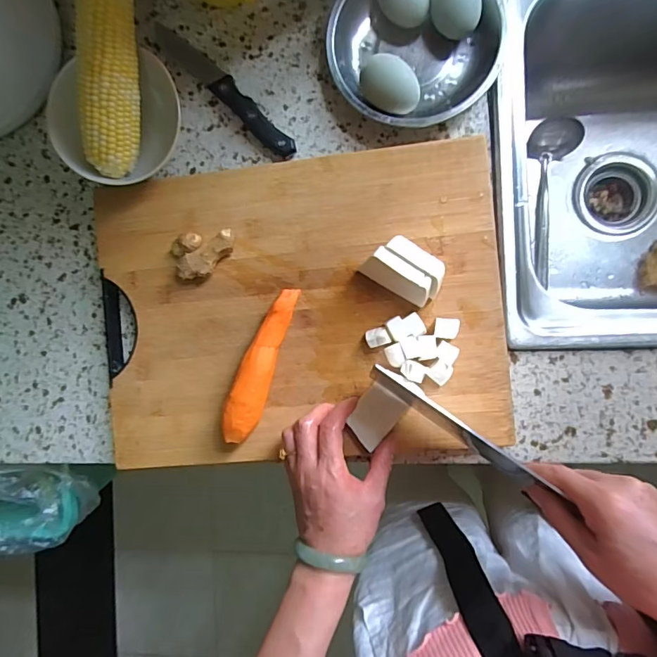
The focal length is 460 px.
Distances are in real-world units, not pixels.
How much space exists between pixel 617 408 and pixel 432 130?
32.5 centimetres

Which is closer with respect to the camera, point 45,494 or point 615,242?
point 45,494

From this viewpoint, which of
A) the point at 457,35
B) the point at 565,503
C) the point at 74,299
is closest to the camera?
the point at 565,503

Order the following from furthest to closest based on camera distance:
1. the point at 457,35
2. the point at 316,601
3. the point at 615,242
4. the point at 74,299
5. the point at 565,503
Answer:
the point at 615,242 → the point at 74,299 → the point at 457,35 → the point at 316,601 → the point at 565,503

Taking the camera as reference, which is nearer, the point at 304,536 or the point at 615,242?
the point at 304,536

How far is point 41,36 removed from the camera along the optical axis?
469 millimetres

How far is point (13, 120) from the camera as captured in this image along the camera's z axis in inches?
19.17

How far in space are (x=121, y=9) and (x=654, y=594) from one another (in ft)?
1.940

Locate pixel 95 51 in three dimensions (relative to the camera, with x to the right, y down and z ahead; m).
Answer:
(-0.204, -0.242, 0.405)

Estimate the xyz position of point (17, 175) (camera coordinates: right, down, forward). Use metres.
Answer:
(-0.349, -0.172, 0.520)

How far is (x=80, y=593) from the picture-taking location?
4.391 ft

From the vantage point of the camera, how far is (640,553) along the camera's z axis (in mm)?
288

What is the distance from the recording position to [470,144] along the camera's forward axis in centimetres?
43.7

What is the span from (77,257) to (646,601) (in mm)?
579

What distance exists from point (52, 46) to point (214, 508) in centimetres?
115.9

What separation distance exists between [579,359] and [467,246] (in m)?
0.154

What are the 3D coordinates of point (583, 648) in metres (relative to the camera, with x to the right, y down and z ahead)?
(0.178, 0.223, 0.323)

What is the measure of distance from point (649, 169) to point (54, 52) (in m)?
0.747

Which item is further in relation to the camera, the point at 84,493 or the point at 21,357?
the point at 84,493

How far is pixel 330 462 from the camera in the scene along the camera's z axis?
1.275ft

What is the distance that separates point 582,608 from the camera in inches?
13.83

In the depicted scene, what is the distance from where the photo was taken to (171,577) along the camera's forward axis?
4.428 ft

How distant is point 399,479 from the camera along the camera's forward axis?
884 mm
